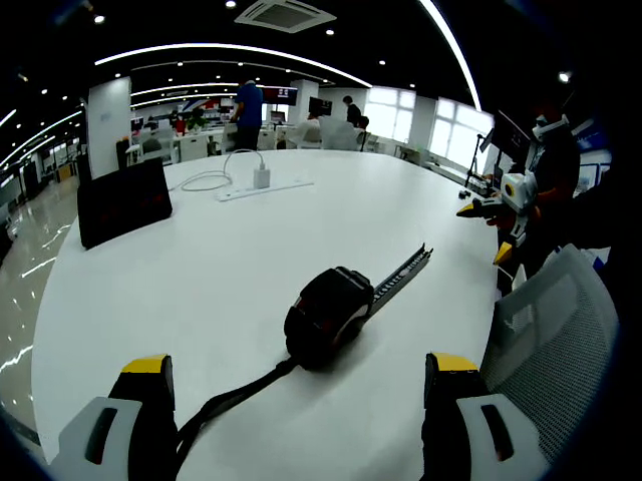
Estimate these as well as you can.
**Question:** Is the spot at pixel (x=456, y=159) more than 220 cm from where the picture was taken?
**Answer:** yes

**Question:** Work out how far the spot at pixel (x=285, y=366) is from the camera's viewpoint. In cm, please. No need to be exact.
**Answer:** approx. 18 cm

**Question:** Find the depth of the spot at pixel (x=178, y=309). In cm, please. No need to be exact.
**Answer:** approx. 21 cm

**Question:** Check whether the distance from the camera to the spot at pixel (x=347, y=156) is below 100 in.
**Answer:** yes

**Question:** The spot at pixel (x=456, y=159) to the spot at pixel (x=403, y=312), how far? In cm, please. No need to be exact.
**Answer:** approx. 546 cm

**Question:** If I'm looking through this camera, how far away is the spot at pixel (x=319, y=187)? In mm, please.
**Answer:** approx. 619 mm

